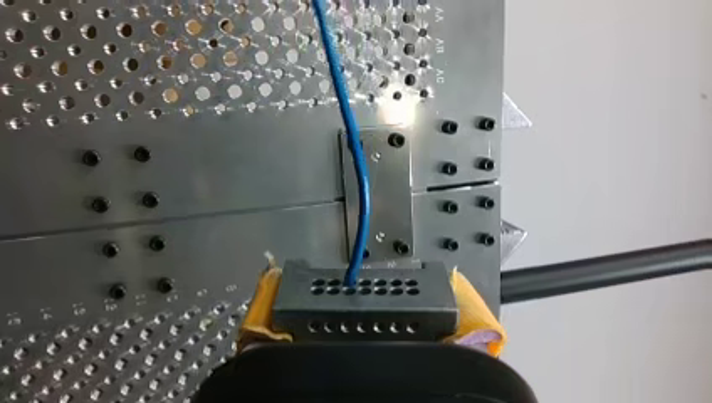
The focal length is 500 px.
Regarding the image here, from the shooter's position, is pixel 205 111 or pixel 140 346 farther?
pixel 140 346

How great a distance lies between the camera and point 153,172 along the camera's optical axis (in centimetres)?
33.0

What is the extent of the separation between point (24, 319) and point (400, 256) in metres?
0.260

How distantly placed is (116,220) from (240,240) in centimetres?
8.0

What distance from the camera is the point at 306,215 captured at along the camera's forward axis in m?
0.361

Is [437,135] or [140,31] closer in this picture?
[140,31]

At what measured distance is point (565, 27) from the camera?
1.252 ft

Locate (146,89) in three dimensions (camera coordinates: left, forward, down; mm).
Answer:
(132, 317, -79)

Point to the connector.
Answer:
(361,301)

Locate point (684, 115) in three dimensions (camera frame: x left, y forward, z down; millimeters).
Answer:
(-278, 432, -86)

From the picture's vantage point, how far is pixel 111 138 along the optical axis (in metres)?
0.319

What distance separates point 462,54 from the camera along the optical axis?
358 mm

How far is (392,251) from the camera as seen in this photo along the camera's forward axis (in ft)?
1.245

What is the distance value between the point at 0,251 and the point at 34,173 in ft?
0.181

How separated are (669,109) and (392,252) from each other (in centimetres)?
26.7

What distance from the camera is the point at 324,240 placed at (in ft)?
1.211

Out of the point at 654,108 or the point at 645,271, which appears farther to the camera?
the point at 645,271

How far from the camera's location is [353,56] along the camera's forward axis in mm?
342
